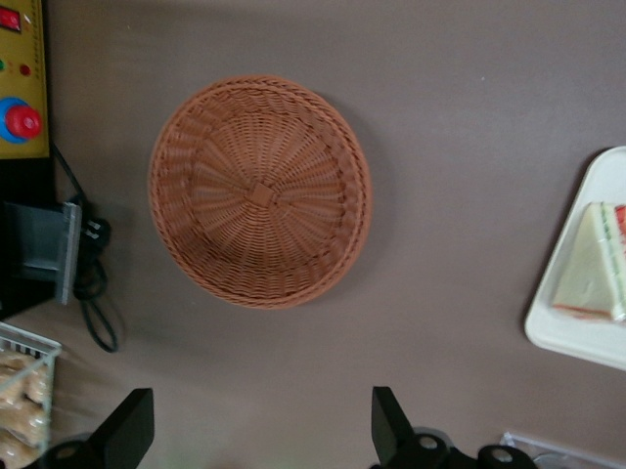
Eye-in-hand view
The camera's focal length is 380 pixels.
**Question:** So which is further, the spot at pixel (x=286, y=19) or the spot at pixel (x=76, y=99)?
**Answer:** spot at pixel (x=76, y=99)

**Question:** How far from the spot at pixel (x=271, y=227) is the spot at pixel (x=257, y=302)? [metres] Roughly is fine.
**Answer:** 0.10

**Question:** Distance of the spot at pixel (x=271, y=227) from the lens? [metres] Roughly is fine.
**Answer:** 0.53

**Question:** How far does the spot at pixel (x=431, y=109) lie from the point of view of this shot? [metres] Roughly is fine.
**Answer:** 0.47

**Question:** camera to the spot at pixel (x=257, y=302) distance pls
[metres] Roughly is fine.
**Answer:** 0.51

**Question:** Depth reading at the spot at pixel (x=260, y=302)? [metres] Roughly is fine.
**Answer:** 0.51

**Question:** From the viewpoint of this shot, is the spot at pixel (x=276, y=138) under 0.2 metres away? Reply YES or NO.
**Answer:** NO

